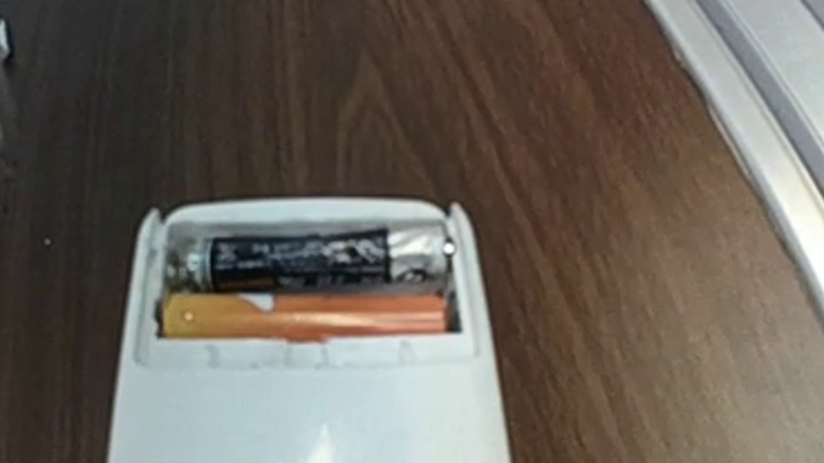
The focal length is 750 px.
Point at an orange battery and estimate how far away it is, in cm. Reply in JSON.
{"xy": [207, 316], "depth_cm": 11.0}
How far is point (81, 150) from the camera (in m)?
0.250
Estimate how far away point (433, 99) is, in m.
0.204
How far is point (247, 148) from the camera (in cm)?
22.0
